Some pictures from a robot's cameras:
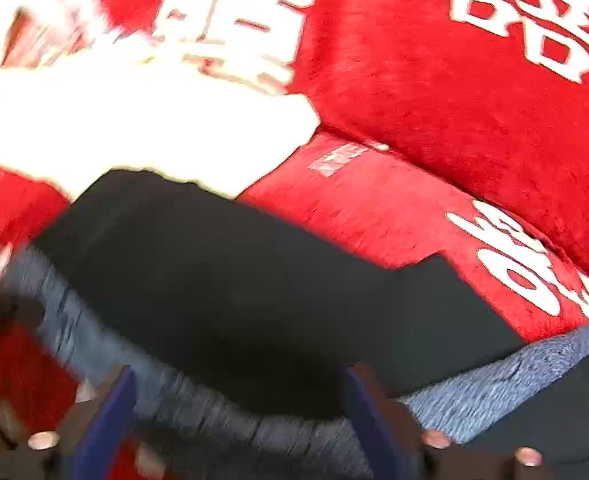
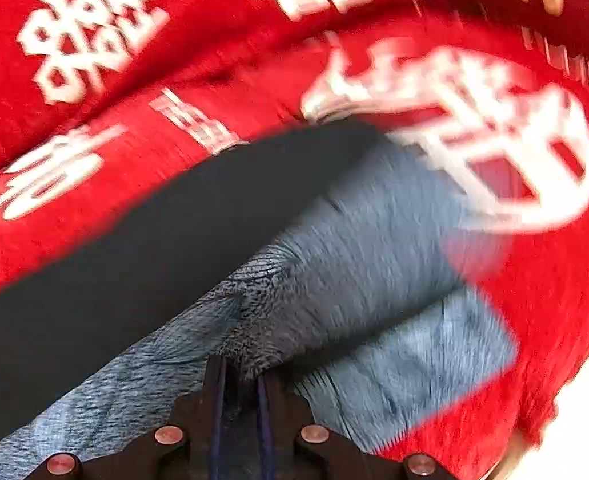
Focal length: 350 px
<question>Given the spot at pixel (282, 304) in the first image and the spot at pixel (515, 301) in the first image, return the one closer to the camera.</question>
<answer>the spot at pixel (282, 304) in the first image</answer>
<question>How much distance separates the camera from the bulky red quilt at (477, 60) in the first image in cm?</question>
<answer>37 cm</answer>
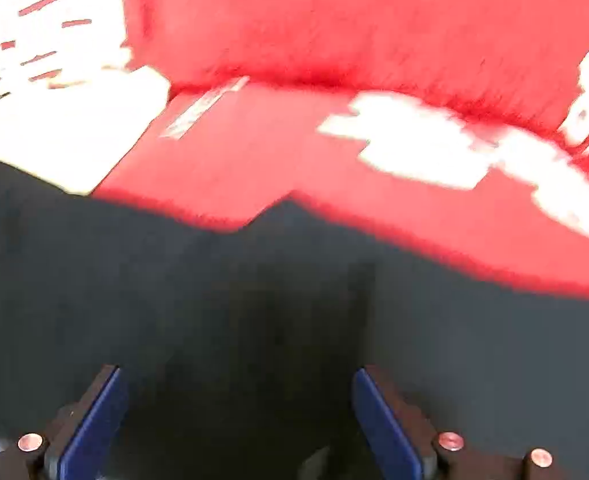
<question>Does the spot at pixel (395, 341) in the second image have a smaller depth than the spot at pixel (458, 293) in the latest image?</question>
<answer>yes</answer>
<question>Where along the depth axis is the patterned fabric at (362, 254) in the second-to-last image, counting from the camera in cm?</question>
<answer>16 cm</answer>
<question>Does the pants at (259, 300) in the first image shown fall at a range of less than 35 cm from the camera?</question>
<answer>yes</answer>
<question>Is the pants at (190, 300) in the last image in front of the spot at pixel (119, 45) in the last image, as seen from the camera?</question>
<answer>yes</answer>
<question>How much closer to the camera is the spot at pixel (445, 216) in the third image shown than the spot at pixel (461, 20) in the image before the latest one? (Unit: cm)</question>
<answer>19 cm</answer>
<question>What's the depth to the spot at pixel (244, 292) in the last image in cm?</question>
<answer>19 cm</answer>
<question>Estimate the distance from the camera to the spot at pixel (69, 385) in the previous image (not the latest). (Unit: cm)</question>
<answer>12 cm</answer>
